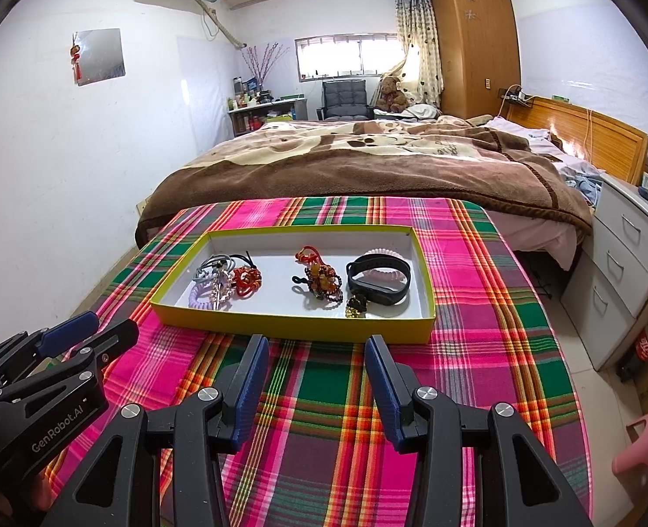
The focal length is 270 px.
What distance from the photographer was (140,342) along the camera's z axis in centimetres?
23.8

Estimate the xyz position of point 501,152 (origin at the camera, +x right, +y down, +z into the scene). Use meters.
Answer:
(0.876, -0.551, 1.029)

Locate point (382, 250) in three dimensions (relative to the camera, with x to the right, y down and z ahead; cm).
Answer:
(7.0, -1.6, 32.1)

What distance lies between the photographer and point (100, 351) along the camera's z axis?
10.3 cm

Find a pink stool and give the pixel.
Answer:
(645, 454)

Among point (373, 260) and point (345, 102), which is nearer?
point (373, 260)

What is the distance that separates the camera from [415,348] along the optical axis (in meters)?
0.214

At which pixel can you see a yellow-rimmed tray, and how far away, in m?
(291, 325), 0.219 m

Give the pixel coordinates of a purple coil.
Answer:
(206, 301)

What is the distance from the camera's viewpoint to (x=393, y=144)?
1043 mm

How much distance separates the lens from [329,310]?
258mm

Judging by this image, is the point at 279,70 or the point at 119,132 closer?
the point at 119,132

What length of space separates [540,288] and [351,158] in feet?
3.159

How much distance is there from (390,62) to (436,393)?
3169 mm

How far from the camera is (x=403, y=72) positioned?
2.227 metres

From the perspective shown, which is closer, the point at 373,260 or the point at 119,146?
the point at 373,260

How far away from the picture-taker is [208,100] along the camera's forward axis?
6.610ft

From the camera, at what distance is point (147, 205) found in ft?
2.809

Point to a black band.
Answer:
(380, 279)

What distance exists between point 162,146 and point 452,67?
2.518 meters

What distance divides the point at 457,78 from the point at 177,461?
2.643 m
